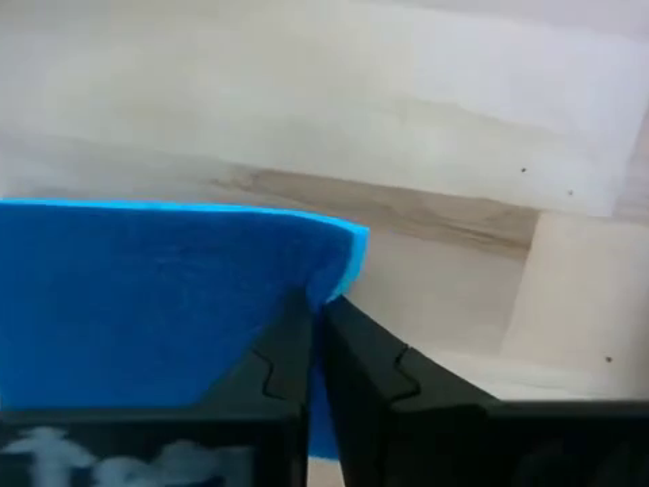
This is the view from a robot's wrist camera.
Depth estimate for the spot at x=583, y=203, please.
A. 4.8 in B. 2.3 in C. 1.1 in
A
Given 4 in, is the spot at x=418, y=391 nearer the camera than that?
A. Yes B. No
A
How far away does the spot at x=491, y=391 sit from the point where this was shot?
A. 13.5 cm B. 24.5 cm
A
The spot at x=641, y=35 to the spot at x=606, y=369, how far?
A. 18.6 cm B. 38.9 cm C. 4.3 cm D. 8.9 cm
D
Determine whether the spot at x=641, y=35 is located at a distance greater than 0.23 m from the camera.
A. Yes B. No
B
